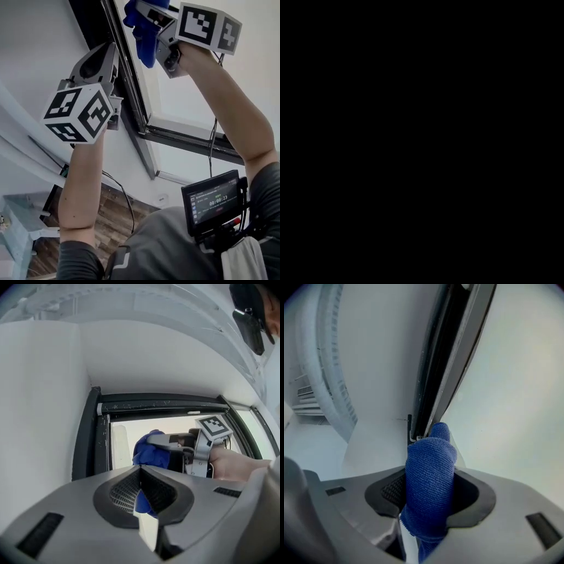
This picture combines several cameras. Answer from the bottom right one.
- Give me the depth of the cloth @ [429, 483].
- Approx. 6.9 cm.
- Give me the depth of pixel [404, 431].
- Approx. 37.4 cm.
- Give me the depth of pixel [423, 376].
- Approx. 13.8 cm.
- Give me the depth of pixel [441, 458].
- Approx. 7.6 cm.
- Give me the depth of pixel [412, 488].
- Approx. 7.3 cm.
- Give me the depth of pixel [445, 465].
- Approx. 7.5 cm.
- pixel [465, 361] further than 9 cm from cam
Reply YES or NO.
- YES.
